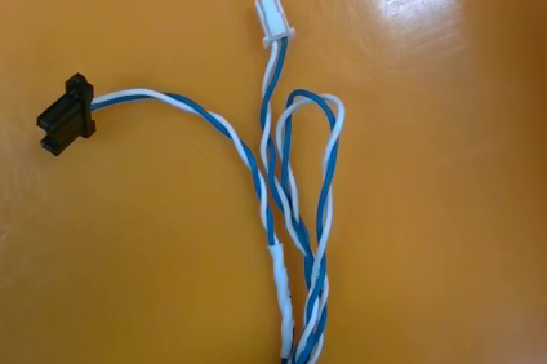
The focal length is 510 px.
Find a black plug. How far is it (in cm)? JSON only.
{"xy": [71, 116], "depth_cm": 8.8}
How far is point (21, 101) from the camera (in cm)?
9.8
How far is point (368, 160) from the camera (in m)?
0.10
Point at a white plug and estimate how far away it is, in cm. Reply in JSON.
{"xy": [268, 10], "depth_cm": 9.2}
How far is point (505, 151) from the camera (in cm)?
10.1
